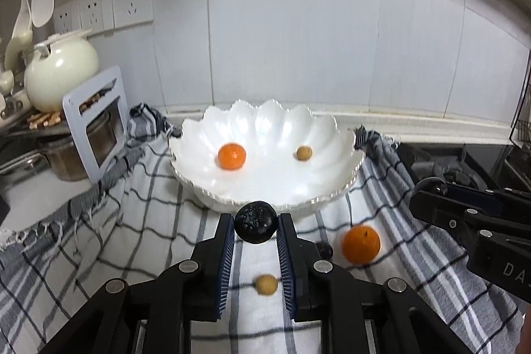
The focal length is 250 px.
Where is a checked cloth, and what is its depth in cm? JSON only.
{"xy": [146, 234], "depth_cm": 28.1}
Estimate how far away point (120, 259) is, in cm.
24.9
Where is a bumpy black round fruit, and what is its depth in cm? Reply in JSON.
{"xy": [256, 221], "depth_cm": 11.7}
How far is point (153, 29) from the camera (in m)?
0.394
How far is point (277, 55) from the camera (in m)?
0.437
